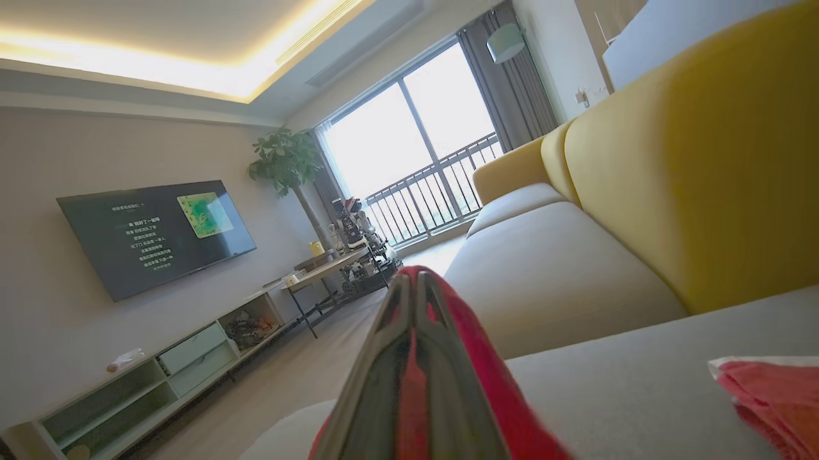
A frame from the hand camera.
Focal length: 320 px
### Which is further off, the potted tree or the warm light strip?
the potted tree

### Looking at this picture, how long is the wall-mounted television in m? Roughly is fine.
~1.2 meters

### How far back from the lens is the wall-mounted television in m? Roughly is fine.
~2.3 meters

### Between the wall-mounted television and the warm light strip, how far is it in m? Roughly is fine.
~1.4 meters

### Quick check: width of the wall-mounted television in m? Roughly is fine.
~0.7 meters

